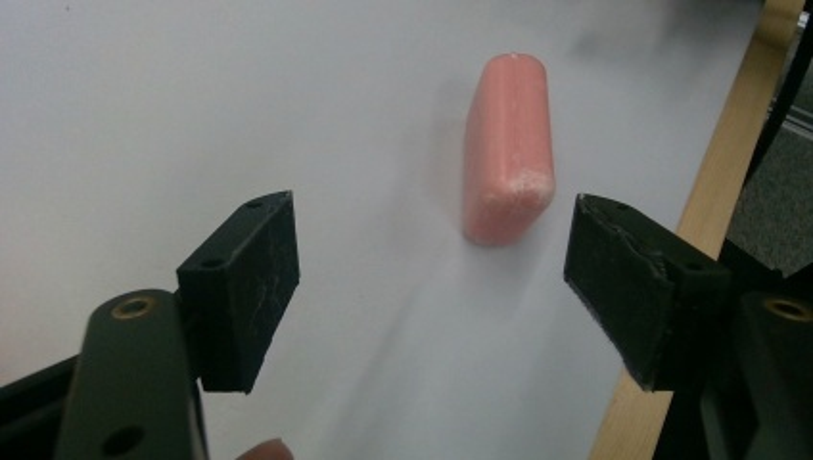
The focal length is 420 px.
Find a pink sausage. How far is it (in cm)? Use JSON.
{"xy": [509, 181], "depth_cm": 16.1}
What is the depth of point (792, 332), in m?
0.06
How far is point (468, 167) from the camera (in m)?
0.20
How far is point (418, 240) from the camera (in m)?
0.21
